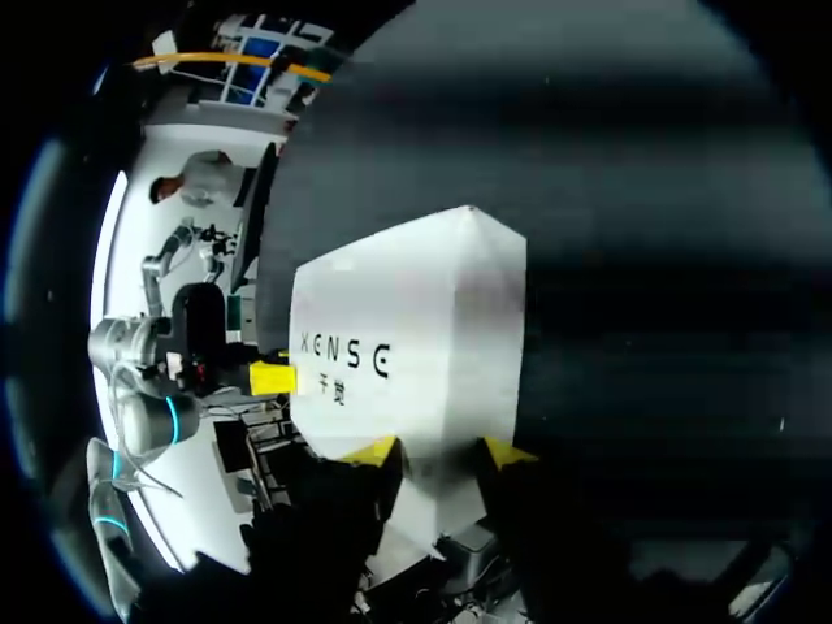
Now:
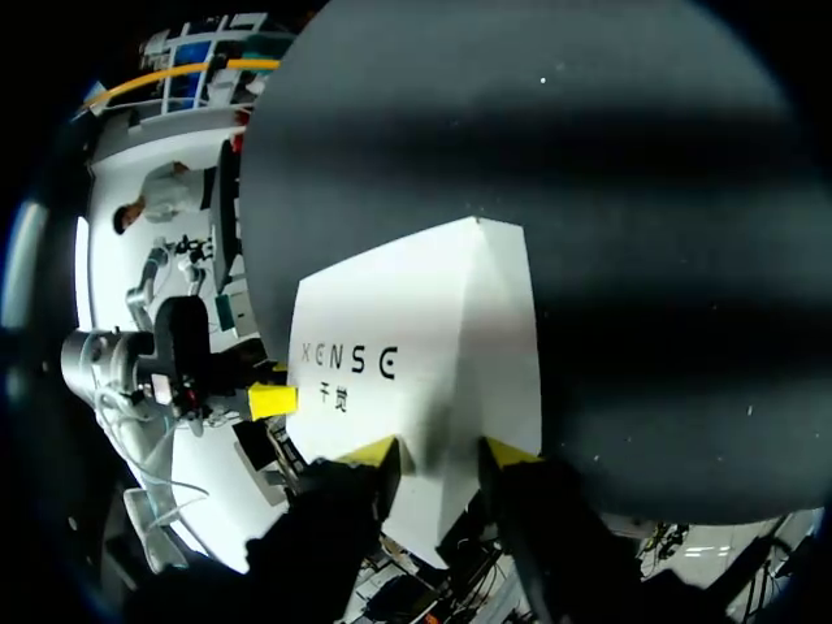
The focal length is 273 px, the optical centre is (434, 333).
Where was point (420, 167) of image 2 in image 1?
[428, 155]
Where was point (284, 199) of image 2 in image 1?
[305, 194]
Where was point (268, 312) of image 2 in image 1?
[268, 308]
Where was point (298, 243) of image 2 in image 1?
[308, 236]
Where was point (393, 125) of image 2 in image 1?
[412, 122]
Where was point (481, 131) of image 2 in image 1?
[487, 120]
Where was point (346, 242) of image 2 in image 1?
[349, 231]
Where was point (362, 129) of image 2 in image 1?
[385, 127]
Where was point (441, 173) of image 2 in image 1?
[445, 159]
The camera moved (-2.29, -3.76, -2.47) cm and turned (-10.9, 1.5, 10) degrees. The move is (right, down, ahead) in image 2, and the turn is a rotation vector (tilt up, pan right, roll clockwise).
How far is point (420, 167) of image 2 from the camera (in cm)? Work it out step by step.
In image 1: (428, 155)
Lens distortion: too large to triangulate
Depth ≈ 16.0 cm
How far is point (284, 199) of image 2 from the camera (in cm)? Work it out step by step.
In image 1: (305, 194)
Lens distortion: too large to triangulate
Depth ≈ 32.1 cm
